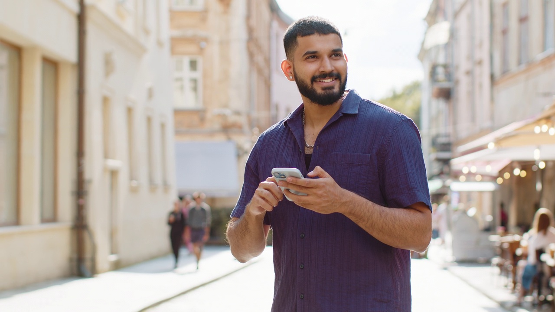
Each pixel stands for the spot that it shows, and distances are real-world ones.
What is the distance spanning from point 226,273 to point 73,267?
11.6 feet

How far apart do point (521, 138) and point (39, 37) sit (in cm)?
901

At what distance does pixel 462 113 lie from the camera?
39469 millimetres

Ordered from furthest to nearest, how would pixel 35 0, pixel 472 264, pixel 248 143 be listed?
pixel 248 143, pixel 472 264, pixel 35 0

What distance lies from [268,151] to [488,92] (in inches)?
1138

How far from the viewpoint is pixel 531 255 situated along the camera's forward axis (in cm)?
1195

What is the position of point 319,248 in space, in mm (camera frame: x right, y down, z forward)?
(142, 312, 2625)

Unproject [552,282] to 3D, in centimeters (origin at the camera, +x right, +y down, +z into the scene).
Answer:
(396, 183, 1116)

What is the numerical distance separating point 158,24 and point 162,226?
6501 millimetres

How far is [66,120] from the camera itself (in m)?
16.6

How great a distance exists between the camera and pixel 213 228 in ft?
102

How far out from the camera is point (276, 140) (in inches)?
115

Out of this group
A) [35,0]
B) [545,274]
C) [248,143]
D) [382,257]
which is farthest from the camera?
[248,143]

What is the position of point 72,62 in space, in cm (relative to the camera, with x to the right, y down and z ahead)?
(-441, -201, 1669)

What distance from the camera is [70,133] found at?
54.6 feet

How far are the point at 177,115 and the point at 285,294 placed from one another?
30.8 m

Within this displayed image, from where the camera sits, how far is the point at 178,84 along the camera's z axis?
109 ft

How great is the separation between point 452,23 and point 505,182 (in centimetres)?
1691

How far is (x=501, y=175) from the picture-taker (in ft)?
74.1

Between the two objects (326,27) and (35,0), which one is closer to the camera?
(326,27)

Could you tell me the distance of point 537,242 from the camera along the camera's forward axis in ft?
38.8

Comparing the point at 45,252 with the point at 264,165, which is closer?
the point at 264,165

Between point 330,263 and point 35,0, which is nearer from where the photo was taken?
point 330,263
